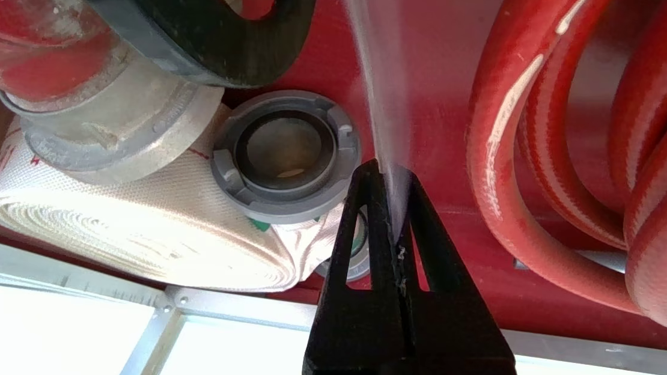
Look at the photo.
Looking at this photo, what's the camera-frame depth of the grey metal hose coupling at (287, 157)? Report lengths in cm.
28.5 cm
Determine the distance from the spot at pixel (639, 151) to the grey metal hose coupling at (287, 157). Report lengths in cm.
20.8 cm
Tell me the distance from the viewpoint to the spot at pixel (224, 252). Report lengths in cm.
33.3 cm
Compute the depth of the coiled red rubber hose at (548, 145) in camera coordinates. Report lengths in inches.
6.9 in
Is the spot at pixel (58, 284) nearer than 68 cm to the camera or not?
yes
